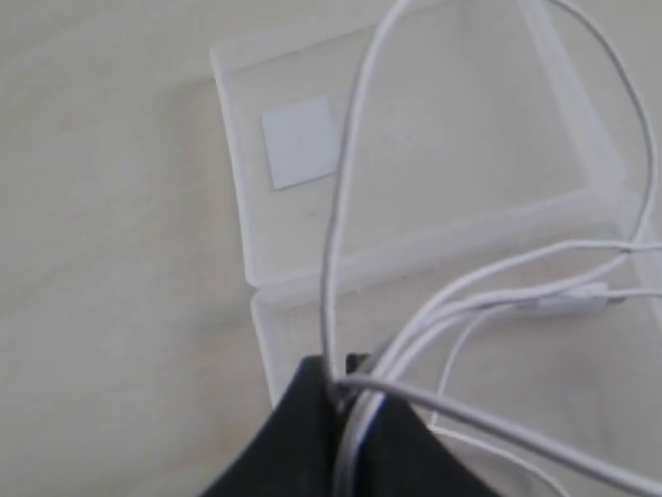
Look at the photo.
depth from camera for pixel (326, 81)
213 millimeters

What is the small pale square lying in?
It is lying in the upper of the two translucent white containers.

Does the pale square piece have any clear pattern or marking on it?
No, it looks plain, with no clear pattern or marking.

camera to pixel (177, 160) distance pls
216 millimeters

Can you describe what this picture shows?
A slightly blurry view from above of two translucent white containers on a pale surface, with a small pale square in one, and white cables running across them toward a dark gripper at the bottom edge.

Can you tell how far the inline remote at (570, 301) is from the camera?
169 millimeters

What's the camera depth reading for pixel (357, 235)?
190 millimeters

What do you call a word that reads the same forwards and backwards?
It is called a palindrome.

